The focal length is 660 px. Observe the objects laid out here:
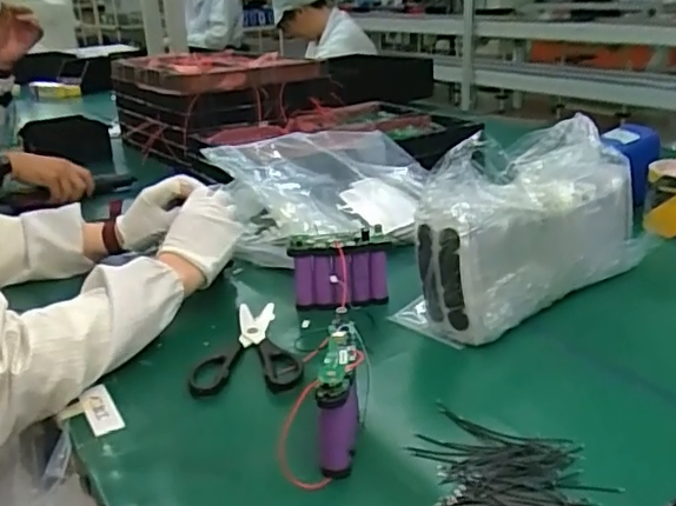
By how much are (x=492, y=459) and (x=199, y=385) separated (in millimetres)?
288

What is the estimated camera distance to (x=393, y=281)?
98.0cm

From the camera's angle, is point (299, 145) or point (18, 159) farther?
point (18, 159)

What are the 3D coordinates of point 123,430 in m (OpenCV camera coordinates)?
(-0.194, 0.160, 0.597)

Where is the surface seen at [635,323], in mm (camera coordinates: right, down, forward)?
(363, 86, 809)

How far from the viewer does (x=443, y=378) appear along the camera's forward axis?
0.704 metres

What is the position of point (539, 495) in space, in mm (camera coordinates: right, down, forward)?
(153, 184, 502)

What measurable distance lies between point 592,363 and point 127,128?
1.347 m

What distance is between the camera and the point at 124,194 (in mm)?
1368

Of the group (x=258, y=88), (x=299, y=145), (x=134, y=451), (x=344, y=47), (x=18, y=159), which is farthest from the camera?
(x=344, y=47)

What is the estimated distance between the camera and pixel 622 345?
787 millimetres

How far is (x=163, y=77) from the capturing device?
58.74 inches

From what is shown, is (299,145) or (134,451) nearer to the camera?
(134,451)

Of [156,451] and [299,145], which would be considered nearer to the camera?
[156,451]

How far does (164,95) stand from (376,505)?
3.977ft

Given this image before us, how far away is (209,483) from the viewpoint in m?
0.523

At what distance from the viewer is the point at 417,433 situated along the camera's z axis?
57.2 cm

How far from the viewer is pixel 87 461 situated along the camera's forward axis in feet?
1.856

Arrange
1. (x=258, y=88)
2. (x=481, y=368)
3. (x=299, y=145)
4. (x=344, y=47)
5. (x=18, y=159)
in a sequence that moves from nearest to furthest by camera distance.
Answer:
(x=481, y=368) → (x=299, y=145) → (x=18, y=159) → (x=258, y=88) → (x=344, y=47)

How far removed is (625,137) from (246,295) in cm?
64.9

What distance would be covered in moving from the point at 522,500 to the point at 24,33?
148.1 cm

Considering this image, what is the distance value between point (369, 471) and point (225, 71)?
1.188m

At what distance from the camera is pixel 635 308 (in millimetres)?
822
